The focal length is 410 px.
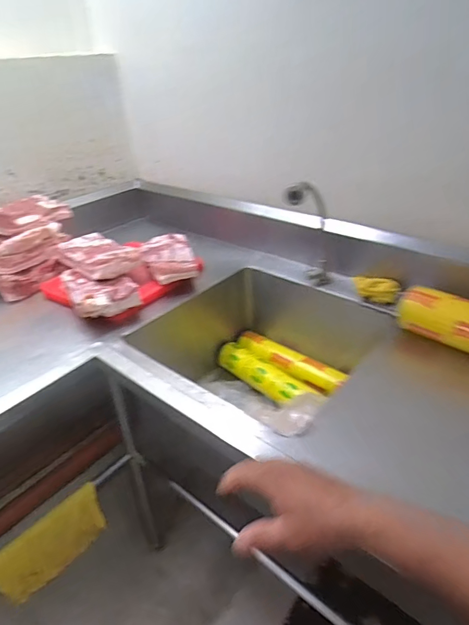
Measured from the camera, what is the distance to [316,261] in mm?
1151

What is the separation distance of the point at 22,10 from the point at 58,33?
139 millimetres

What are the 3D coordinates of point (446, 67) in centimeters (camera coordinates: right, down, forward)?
(36.4, -42.1, 69.7)

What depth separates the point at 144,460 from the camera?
3.798 feet

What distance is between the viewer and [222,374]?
1320mm

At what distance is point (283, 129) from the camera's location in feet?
3.975

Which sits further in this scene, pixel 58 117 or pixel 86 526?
pixel 58 117

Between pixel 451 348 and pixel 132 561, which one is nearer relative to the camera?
pixel 451 348

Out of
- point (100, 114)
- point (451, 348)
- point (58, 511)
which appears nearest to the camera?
point (451, 348)

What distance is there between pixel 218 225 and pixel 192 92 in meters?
0.439

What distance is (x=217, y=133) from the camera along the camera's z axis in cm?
136.4

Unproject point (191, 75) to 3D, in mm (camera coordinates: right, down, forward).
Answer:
(-140, -771, 1318)

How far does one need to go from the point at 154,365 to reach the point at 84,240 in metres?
0.596

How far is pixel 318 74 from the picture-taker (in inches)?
40.77

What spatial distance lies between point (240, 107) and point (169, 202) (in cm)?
46.4

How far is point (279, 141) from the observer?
124.5 cm

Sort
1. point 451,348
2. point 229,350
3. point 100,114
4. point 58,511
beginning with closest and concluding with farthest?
point 451,348, point 58,511, point 229,350, point 100,114

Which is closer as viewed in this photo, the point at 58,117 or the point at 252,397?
the point at 252,397

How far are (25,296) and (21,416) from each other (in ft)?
2.198

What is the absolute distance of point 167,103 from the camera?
1.403 meters

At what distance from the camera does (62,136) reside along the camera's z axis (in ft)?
4.439

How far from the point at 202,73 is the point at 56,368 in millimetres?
1021

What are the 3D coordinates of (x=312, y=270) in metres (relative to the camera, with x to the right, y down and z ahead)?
(0.219, -0.119, 1.135)
